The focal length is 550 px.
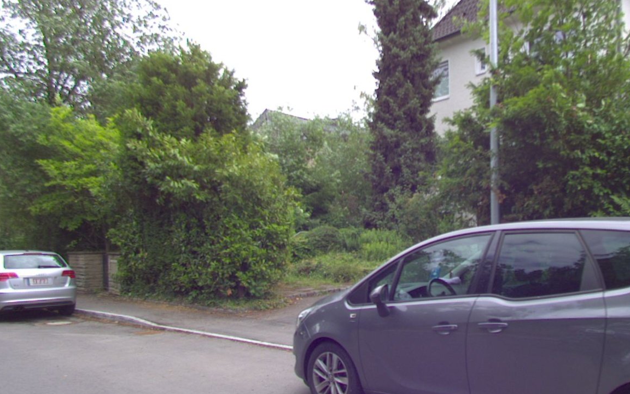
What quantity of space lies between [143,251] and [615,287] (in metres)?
12.4

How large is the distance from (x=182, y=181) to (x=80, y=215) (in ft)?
23.5

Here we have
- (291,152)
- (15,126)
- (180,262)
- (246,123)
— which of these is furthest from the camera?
(291,152)

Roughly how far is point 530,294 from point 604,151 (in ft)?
13.4

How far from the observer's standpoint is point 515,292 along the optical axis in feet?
11.4

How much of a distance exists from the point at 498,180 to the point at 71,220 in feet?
50.0

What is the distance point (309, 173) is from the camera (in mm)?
23816

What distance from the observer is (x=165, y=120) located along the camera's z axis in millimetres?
12357

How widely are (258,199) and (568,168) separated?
644 centimetres

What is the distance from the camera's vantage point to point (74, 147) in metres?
16.7

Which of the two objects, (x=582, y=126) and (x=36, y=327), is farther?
(x=36, y=327)

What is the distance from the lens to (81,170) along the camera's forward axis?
16259 mm

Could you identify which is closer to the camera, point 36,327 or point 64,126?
point 36,327

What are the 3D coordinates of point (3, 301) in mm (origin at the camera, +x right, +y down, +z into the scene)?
(-6042, 2000, 11310)

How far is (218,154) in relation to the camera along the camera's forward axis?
11369mm

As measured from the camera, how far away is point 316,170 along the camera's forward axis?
23.7 m

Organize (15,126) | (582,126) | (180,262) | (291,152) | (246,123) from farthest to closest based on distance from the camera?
(291,152)
(15,126)
(246,123)
(180,262)
(582,126)

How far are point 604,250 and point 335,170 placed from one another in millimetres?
22699

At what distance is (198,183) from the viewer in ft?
39.8

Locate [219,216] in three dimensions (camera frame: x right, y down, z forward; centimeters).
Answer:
(-222, 46, 1312)

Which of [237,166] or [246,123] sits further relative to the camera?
[246,123]

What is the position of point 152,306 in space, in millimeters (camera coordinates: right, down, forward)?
(-3770, 2491, 13141)

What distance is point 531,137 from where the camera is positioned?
677 cm
